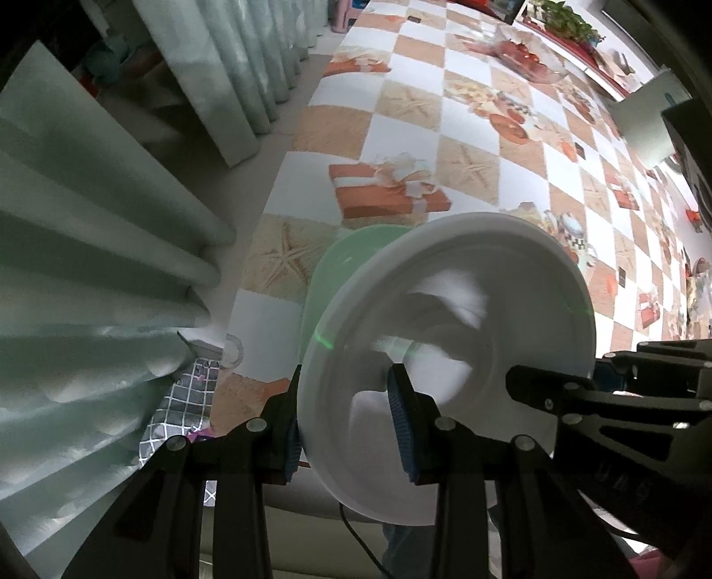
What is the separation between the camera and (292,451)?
76mm

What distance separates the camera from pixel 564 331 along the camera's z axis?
114 mm

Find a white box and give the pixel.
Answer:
[650, 120]

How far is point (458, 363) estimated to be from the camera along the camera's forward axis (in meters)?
0.159

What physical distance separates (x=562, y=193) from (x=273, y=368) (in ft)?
1.136

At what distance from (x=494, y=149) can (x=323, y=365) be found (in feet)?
0.893

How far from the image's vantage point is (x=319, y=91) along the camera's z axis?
0.716ft

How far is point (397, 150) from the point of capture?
215 millimetres

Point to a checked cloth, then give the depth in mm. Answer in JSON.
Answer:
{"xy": [490, 134], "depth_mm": 224}

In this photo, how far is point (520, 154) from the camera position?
8.82 inches

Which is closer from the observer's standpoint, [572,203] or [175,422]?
[572,203]

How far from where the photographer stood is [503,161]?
0.728 ft

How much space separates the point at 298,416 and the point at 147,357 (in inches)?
24.26

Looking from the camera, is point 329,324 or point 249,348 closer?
point 329,324

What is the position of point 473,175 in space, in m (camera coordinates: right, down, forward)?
(0.116, -0.117, 0.218)

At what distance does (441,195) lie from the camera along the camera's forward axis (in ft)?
0.701

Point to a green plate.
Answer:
[347, 258]

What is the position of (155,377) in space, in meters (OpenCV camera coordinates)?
(-0.473, 0.186, 0.523)

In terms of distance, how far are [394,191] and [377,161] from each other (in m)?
0.033
